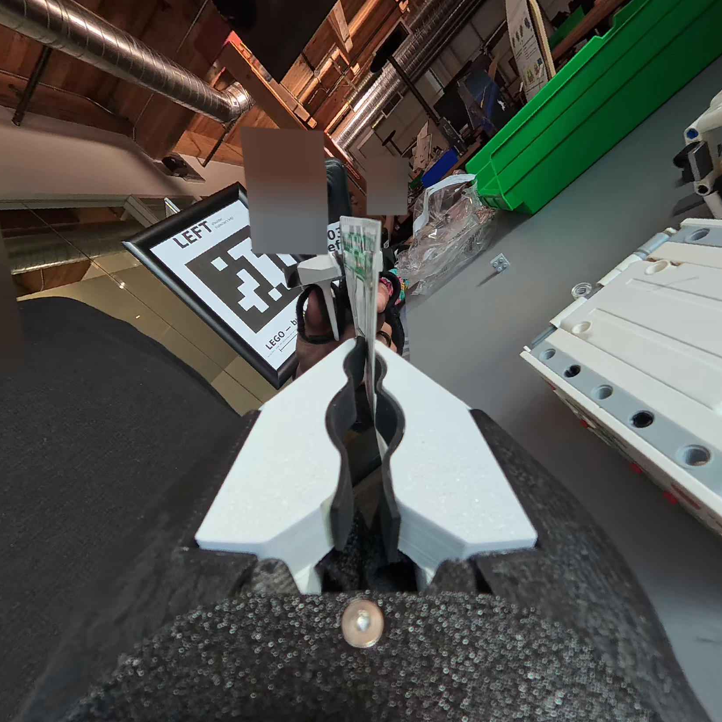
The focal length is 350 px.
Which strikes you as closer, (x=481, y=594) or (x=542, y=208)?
(x=481, y=594)

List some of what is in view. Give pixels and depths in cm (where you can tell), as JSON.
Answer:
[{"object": "small grey plate", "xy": [500, 263], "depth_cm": 43.4}, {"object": "green bin", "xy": [609, 95], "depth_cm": 43.2}, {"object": "clear plastic bag", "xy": [444, 231]}]

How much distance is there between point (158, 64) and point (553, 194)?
327.9cm

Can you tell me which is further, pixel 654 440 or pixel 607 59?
pixel 607 59

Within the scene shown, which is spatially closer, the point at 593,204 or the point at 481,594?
the point at 481,594

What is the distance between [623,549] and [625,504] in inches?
0.74

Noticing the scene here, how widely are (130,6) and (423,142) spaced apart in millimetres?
2601

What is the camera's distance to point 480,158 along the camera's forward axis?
64.4cm

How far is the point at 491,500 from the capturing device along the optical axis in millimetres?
69

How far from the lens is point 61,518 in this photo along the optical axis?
7.77 inches

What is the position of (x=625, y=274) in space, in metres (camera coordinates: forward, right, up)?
(0.141, 0.106, 0.034)

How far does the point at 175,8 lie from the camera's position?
10.188 ft

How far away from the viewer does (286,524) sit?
6.5cm

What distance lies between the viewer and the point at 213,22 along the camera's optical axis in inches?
130.77

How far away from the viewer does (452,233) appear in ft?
1.900

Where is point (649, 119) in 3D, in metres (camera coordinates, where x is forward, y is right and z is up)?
(0.435, 0.348, 0.288)

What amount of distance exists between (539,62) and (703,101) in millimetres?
816

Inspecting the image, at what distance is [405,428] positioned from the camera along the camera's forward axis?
8.8 cm
